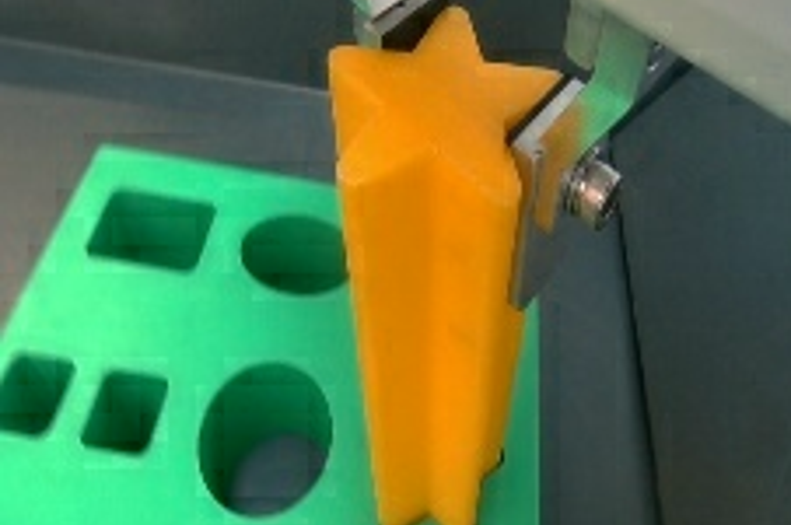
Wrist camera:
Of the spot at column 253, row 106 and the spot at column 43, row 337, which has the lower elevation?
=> The spot at column 253, row 106.
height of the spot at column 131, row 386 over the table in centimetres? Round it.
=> Approximately 4 cm.
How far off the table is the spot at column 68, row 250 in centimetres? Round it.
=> Approximately 5 cm.
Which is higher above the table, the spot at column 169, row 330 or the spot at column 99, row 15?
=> The spot at column 169, row 330.
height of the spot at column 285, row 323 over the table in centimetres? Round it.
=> Approximately 5 cm.
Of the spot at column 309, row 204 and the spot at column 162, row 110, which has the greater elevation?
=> The spot at column 309, row 204.
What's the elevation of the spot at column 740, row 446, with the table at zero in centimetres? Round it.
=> Approximately 4 cm.
